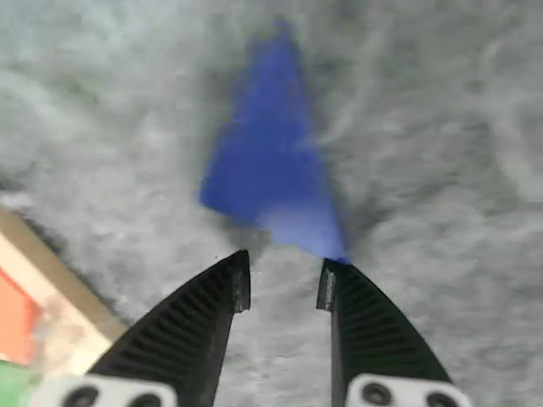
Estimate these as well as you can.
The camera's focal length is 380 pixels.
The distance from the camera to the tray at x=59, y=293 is 0.120 m.
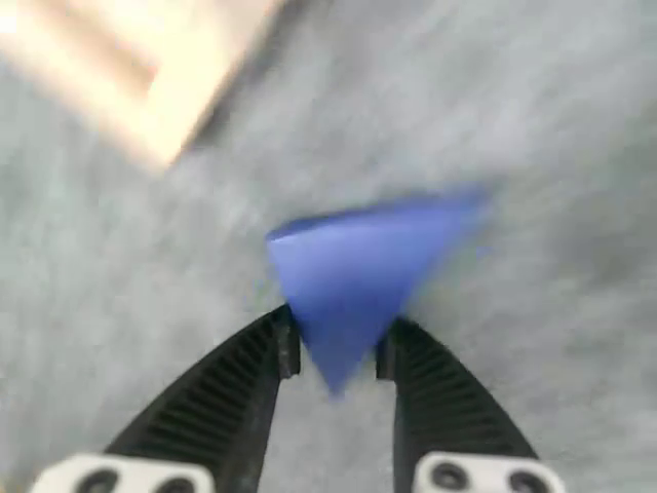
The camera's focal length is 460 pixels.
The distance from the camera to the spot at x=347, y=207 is 0.106 m.
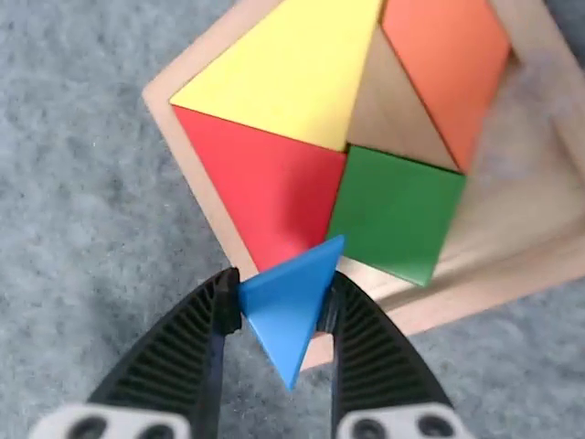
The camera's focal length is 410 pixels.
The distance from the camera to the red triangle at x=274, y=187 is 0.142 m.
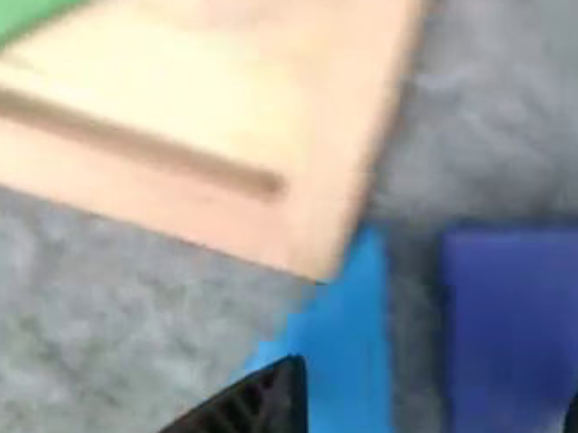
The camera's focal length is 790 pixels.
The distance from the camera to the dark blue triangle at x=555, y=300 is 0.121 m.
